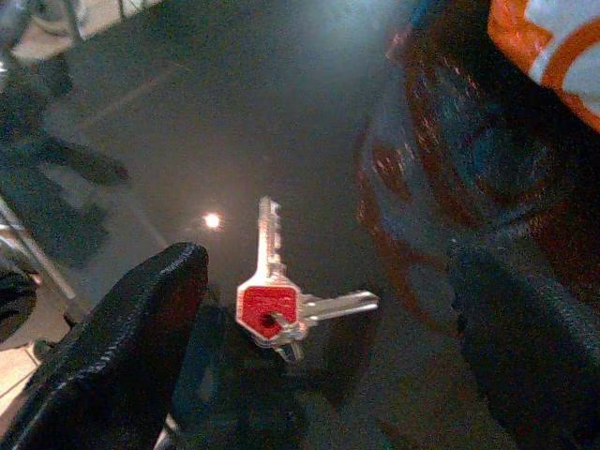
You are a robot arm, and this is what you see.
Q: Under 8.4 centimetres from the camera, point (187, 432)?
A: No
Q: Under 9 centimetres from the camera, point (545, 128)?
A: No
Q: Under 20 centimetres from the camera, point (168, 165)?
A: Yes
Q: Under 23 centimetres from the camera, point (256, 83)?
A: Yes
Q: Under 3 centimetres from the camera, point (573, 317)?
A: No
Q: Under 20 centimetres from the camera, point (333, 254)?
A: Yes
Q: Looking at this photo, what's the depth of point (327, 362)? No need to be exact.
A: The camera is 13 centimetres from point (327, 362).
Q: Find the distance between point (256, 83) and point (573, 317). No need to be exact.
A: ~14 centimetres
